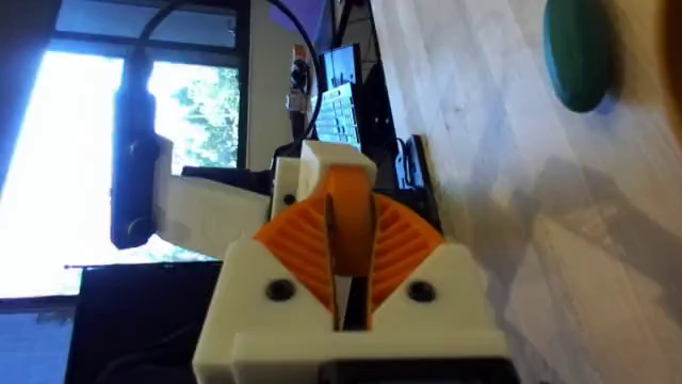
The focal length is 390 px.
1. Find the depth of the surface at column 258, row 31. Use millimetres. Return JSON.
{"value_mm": 2962}
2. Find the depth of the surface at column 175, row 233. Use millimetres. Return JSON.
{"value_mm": 305}
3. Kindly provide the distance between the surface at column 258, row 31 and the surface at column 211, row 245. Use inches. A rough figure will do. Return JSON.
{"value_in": 117}
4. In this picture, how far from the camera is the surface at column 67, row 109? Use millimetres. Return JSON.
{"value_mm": 2567}
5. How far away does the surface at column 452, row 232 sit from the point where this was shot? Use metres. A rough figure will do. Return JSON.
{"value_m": 0.42}
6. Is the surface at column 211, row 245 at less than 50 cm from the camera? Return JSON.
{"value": true}
